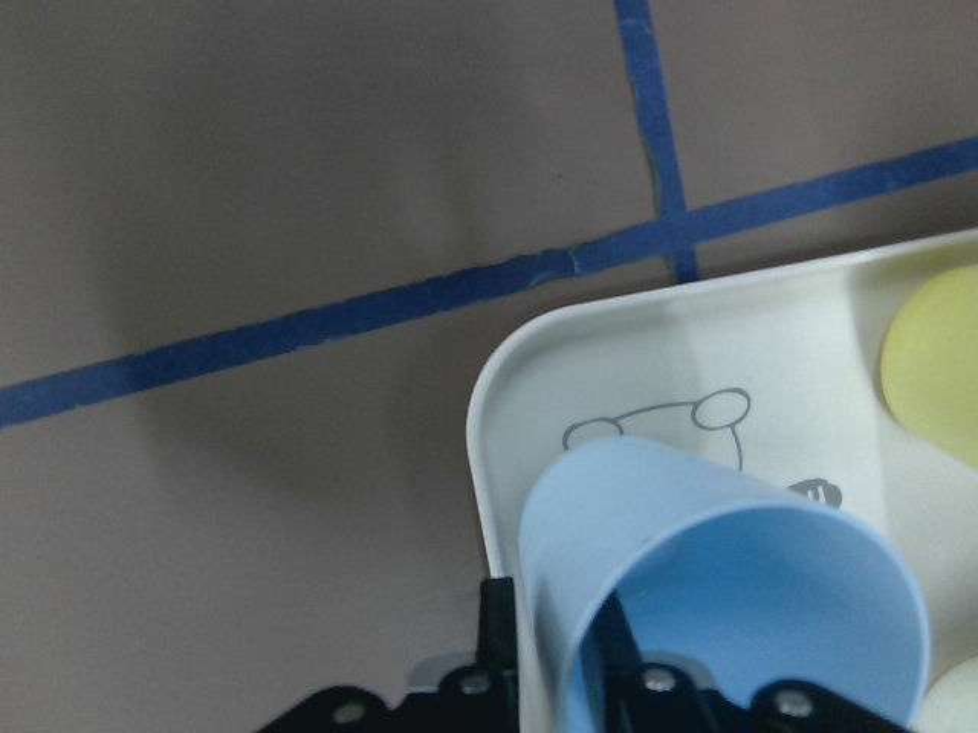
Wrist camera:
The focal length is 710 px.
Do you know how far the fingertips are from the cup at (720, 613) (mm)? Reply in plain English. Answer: Straight-line range from the fingertips to the cup at (720, 613): 55 mm.
